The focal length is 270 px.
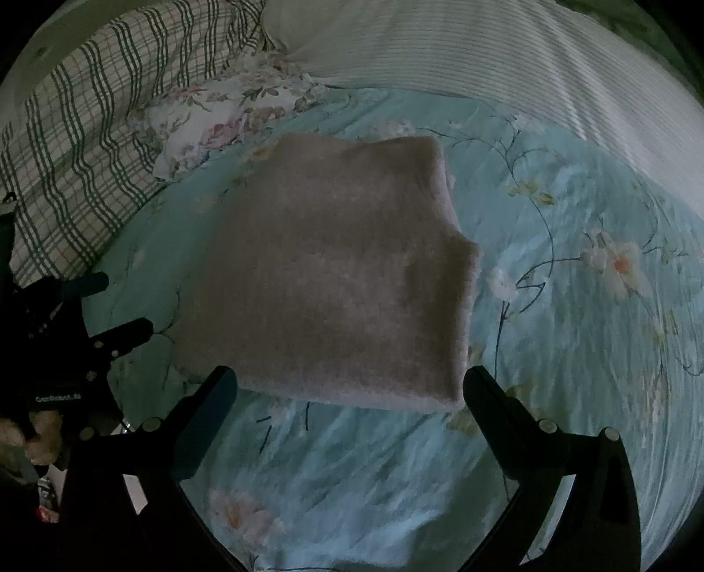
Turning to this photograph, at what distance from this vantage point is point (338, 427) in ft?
0.542

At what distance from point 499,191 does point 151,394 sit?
0.428 m

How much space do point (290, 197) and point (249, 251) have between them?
0.208 feet

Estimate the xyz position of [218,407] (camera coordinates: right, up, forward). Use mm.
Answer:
(-50, -44, 89)

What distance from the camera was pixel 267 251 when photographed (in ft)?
0.674

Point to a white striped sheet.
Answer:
(484, 49)

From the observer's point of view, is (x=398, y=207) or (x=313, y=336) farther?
(x=398, y=207)

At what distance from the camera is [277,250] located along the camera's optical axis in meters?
0.204

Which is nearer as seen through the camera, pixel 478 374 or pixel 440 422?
pixel 478 374

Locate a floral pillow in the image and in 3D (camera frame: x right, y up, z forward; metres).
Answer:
(220, 119), at (-0.270, 0.365, 0.437)

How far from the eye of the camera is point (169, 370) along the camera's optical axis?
0.202 m

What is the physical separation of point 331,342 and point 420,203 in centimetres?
12.8

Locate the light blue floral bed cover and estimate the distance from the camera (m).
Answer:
(572, 308), 0.181 m

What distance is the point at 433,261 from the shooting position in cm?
17.1

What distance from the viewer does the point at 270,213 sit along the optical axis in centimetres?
22.4

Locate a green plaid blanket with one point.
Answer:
(79,145)

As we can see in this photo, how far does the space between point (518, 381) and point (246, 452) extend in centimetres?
20.0

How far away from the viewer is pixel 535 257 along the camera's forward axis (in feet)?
0.724

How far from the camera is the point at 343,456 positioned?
15.2 cm

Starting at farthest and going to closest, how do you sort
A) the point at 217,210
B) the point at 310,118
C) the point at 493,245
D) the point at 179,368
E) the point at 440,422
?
the point at 310,118 → the point at 217,210 → the point at 493,245 → the point at 179,368 → the point at 440,422

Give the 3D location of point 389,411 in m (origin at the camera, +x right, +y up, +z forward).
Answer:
(0.027, -0.079, 0.168)
